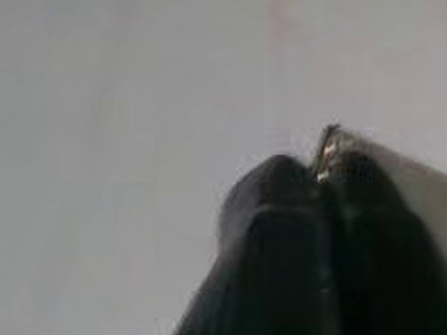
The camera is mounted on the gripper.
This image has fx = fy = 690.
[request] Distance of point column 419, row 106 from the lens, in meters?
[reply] ~0.508 m.
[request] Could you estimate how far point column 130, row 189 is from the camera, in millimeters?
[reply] ~310 mm.
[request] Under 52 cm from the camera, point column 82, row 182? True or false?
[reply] True.
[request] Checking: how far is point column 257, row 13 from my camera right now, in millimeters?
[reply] ~467 mm.
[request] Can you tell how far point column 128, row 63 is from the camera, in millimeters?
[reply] ~362 mm.
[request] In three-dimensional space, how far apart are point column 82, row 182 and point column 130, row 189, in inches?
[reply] ~0.9 in.
